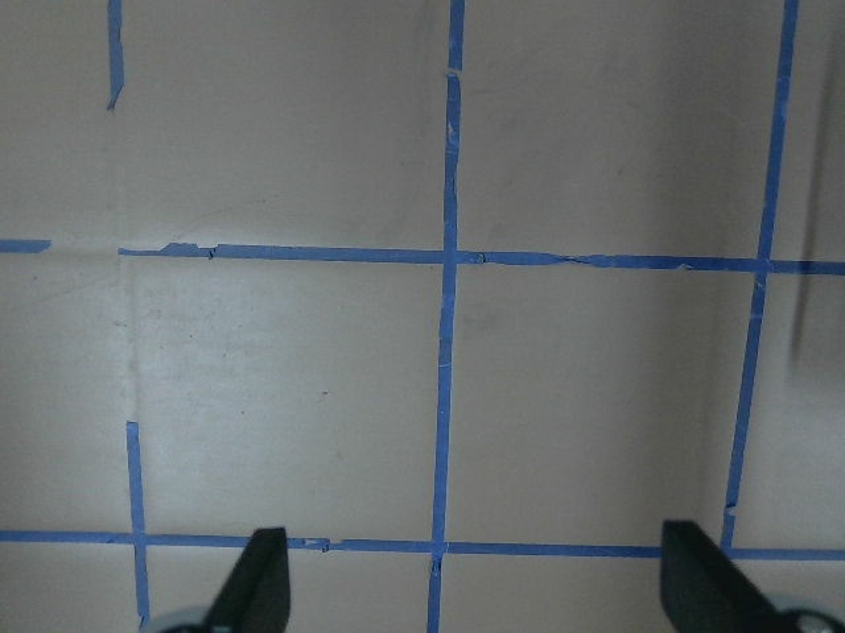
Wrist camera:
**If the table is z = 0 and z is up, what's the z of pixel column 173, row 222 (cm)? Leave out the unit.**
0.0

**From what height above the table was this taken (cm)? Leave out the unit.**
46.1

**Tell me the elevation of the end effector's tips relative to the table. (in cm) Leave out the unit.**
31.4

